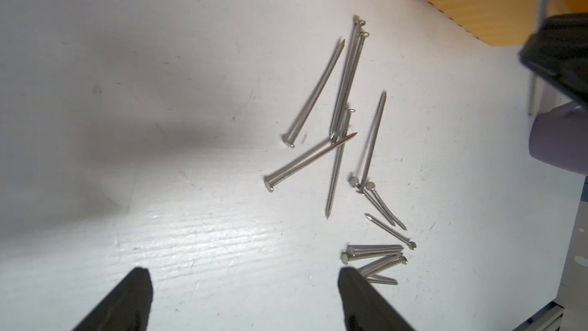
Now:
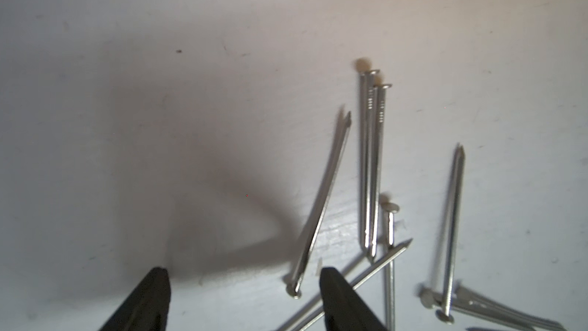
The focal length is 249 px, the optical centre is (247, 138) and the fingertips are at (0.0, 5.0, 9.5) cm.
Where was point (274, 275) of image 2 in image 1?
[277, 132]
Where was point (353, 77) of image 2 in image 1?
[350, 23]
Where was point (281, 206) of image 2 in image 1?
[295, 85]
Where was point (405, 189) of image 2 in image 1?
[357, 105]
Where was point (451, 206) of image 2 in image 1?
[374, 128]
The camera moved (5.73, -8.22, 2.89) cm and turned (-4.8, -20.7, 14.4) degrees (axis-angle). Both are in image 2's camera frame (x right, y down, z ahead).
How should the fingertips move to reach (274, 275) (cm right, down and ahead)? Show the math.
Match in image 1: (277, 132)
Lens distortion: small
Corrected for the turn = (277, 132) rotated by (4.8, 20.7, -14.4) degrees = (371, 89)
Parallax in y = 89 - 275 = -186 px
Pixels from centre = 89 - 138 = -49 px
Depth = (focal length * move down - pixels from centre * move ahead) / parallax = (249 * (-8.22) - (-49) * 2.89) / (-186) = (-2046.78 - (-141.61)) / (-186) = -1905.17 / (-186) = 10.2 cm
Right of the camera ~ 1.1 cm
Down from the camera ~ 5.2 cm
Offset = (right, down, depth) - fingertips = (1.1, 5.2, 10.2) - (0.0, 5.0, 9.5) = (1.1, 0.2, 0.7) cm
Between the fingers? maybe
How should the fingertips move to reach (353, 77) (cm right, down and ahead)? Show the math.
Match in image 1: (350, 23)
Lens distortion: small
Corrected for the turn = (350, 23) rotated by (4.8, 20.7, -14.4) degrees = (440, -78)
Parallax in y = -78 - 77 = -155 px
Pixels from centre = -78 - 138 = -216 px
Depth = (focal length * move down - pixels from centre * move ahead) / parallax = (249 * (-8.22) - (-216) * 2.89) / (-155) = (-2046.78 - (-624.24)) / (-155) = -1422.54 / (-155) = 9.2 cm
Right of the camera ~ 3.9 cm
Down from the camera ~ -2.1 cm
Offset = (right, down, depth) - fingertips = (3.9, -2.1, 9.2) - (0.0, 5.0, 9.5) = (3.9, -7.1, -0.3) cm
Between the fingers? no
